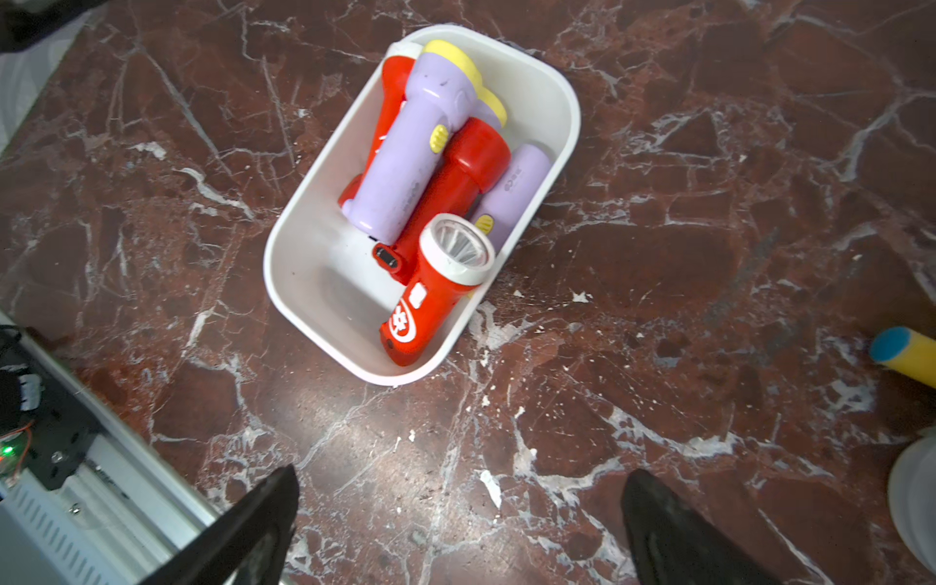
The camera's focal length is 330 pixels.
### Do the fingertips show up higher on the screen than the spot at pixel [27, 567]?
yes

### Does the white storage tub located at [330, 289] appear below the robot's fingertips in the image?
no

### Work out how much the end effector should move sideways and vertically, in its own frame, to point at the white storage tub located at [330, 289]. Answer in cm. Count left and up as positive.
(12.0, -4.5)

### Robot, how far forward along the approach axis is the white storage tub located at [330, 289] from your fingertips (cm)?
21.1

